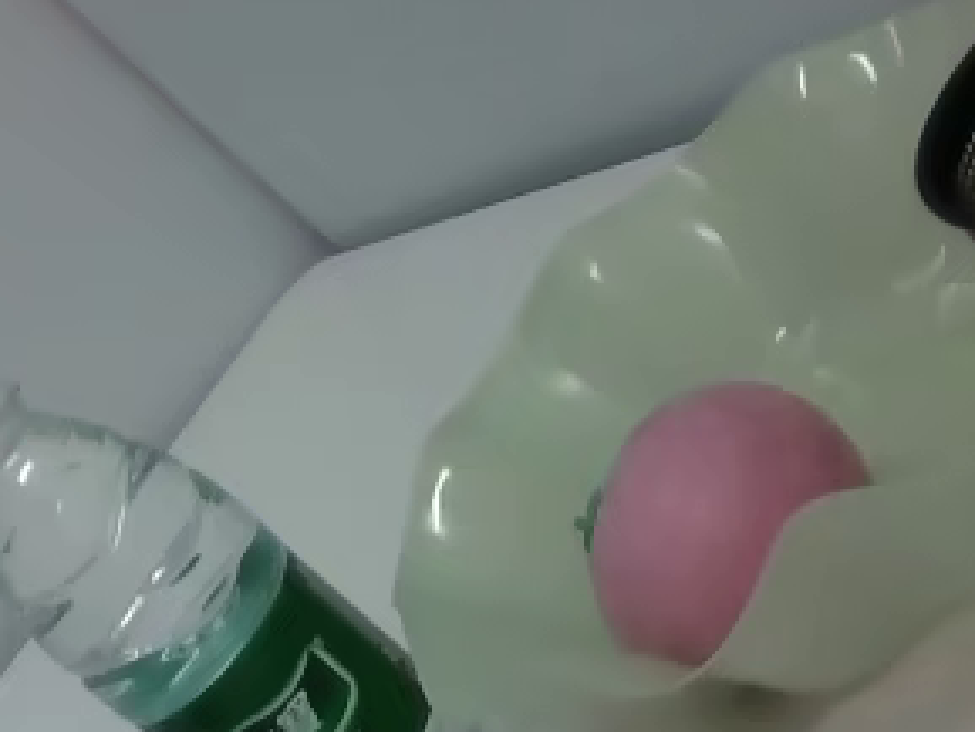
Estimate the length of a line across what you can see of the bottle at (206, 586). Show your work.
Physical span ≈ 5.7 cm
Endpoints: (108, 700), (260, 524)
Span in pixels = √((260 − 108)² + (700 − 524)²) = 233 px
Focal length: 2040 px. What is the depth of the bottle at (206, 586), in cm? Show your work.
Distance from the camera = focal length × physical span ÷ span in pixels = 2040 × 5.7 ÷ 233 = 49.9 cm
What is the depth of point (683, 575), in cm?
43.6
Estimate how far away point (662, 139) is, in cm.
75.5
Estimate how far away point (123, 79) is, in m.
0.95
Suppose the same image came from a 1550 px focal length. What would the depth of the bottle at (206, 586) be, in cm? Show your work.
Distance from the camera = focal length × physical span ÷ span in pixels = 1550 × 5.7 ÷ 233 = 37.9 cm
